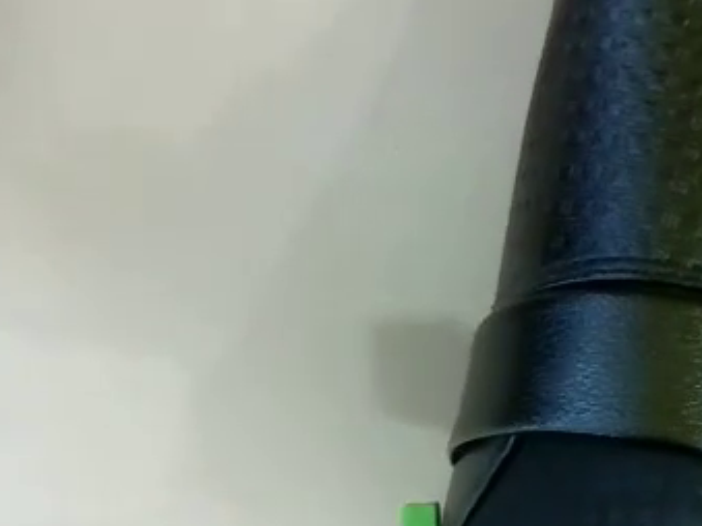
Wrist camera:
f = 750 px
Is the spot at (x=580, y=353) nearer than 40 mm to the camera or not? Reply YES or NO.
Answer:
NO
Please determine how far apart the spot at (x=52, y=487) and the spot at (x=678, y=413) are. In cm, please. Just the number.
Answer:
23.0
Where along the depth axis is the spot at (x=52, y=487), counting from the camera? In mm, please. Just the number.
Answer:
255
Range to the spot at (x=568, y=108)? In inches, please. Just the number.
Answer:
4.9
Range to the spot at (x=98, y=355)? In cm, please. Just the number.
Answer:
23.0
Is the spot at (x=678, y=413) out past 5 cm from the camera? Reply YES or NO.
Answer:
YES
